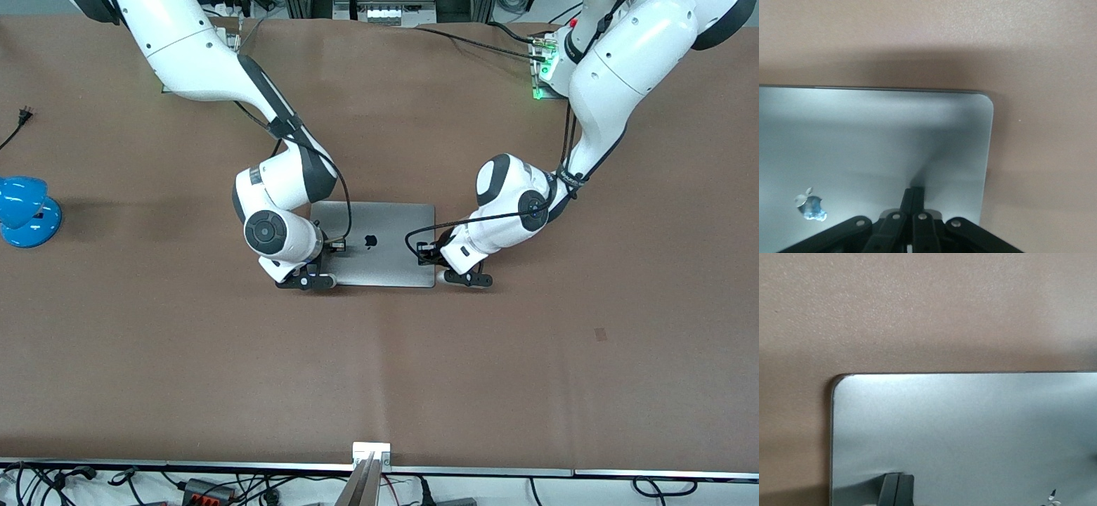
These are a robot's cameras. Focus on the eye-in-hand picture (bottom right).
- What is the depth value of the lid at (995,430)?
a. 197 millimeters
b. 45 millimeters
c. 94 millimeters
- a
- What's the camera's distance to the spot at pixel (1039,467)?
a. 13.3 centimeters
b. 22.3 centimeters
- b
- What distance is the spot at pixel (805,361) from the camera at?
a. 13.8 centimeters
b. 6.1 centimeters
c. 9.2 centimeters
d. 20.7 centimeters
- a
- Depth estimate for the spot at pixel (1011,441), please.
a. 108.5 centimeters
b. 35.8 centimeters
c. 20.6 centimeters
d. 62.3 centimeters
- c
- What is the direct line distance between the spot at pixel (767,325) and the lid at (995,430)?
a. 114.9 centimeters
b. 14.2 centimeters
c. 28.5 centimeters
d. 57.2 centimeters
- b
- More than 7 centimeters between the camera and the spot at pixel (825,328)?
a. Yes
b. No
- a
